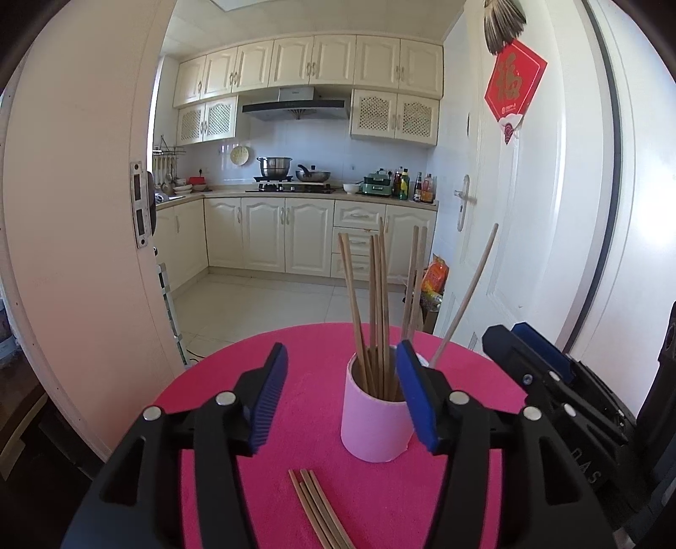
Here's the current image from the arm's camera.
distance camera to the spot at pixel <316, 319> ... 183 centimeters
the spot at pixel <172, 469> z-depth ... 5 centimeters
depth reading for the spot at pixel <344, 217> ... 206 centimeters
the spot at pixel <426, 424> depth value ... 7 centimeters
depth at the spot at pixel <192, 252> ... 205 centimeters
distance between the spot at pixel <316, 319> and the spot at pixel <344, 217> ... 85 centimeters
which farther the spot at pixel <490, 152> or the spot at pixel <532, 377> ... the spot at pixel <490, 152>
